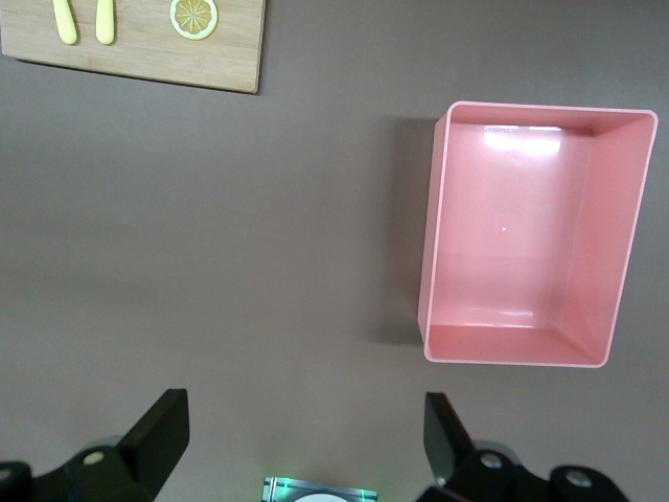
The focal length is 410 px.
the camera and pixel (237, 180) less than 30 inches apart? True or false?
true
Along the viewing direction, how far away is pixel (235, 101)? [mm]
Approximately 546 millimeters.
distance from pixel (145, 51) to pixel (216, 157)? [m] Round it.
My estimate is 0.16 meters.
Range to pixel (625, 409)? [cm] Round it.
The depth is 65 centimeters.
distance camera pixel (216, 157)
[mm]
It's roughly 563 millimeters from the lens.
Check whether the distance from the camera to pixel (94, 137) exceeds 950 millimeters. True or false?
false
